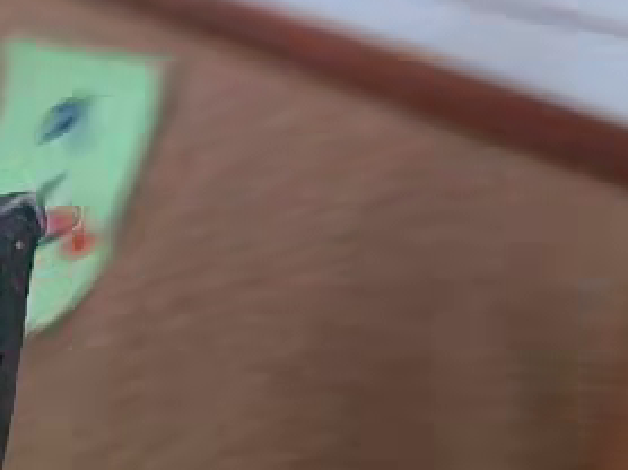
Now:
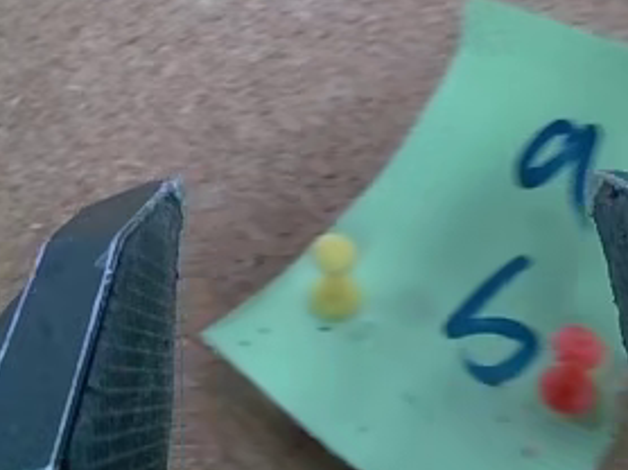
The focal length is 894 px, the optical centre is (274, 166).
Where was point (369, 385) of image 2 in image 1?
out of view
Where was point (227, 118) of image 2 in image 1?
out of view
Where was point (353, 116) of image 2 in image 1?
out of view
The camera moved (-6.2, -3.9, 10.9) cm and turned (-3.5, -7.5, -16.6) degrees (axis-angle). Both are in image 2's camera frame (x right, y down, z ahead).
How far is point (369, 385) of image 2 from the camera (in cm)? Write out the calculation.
In image 1: out of view, so can't triangulate
Depth by eye ≈ 12.8 cm
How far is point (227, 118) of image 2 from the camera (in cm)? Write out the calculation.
In image 1: out of view, so can't triangulate
Depth by eye ≈ 16.2 cm
